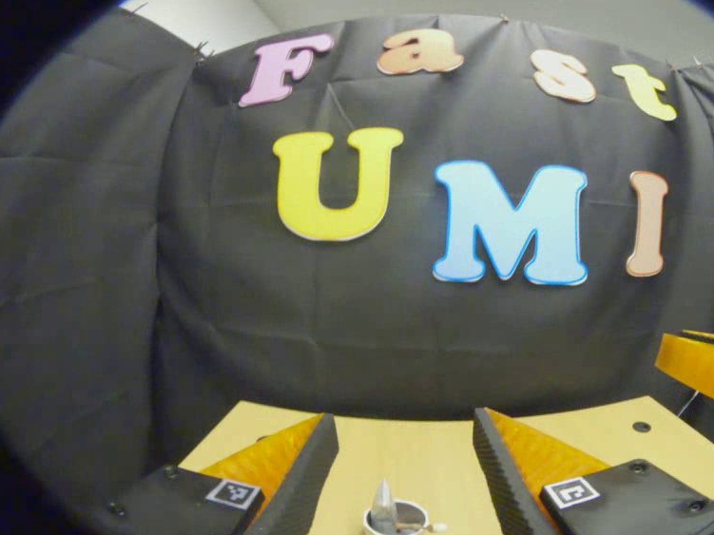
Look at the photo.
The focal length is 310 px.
What's the depth to the wooden table at (x=454, y=466)? about 18.2 inches
Along the viewing direction, how far away is the surface at (x=447, y=236)? about 25.0 inches
depth check: the surface at (x=285, y=285) beyond the surface at (x=389, y=170)? (yes/no) yes
What's the camera's distance to the surface at (x=529, y=356)? about 25.6 inches
Now find how far the surface at (x=529, y=356) is from the wooden table at (x=454, y=466). about 14.7 inches
